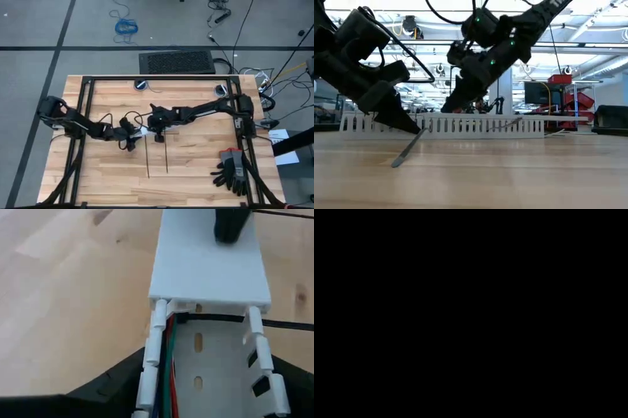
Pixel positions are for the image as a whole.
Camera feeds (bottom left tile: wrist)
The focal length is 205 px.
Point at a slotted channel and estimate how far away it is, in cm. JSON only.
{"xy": [215, 364], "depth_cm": 11.1}
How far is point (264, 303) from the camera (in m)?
0.09
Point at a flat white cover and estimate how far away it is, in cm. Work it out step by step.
Location: (209, 267)
Edges: (156, 252), (262, 261)
Size in the image = √((262 − 156)² + (261 − 252)²) = 106 px
Actual size ≈ 5.3 cm
Distance = focal length × actual size ÷ size in the image = 205 × 5.3 ÷ 106 = 10.2 cm
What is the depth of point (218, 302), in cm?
9.1
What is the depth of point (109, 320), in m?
0.13
